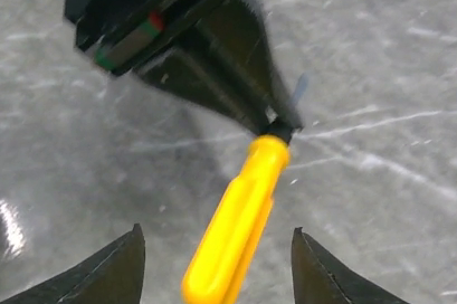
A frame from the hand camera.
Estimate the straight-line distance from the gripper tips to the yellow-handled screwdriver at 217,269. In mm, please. 10 mm
